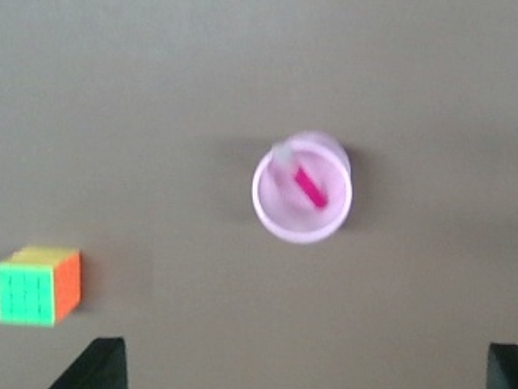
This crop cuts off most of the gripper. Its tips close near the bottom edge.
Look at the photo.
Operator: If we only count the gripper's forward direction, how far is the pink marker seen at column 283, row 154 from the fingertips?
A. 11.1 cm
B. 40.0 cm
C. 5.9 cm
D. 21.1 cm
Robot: B. 40.0 cm
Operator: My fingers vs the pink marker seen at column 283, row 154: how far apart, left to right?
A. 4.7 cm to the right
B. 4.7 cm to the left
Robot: B. 4.7 cm to the left
